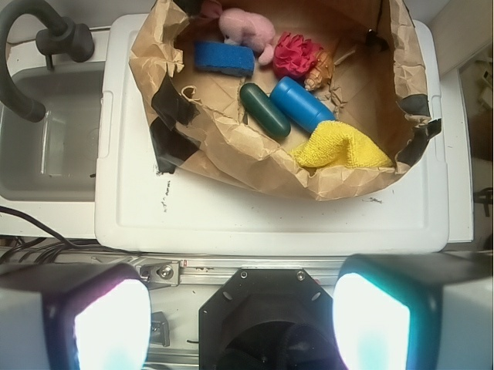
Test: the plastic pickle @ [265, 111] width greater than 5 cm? no
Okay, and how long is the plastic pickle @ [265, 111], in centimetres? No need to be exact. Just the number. 7
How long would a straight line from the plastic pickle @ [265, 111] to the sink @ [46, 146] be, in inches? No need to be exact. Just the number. 10
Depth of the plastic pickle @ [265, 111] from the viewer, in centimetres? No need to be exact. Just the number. 27
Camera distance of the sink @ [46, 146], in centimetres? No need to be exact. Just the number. 30
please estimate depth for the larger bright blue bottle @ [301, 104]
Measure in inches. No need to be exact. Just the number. 10
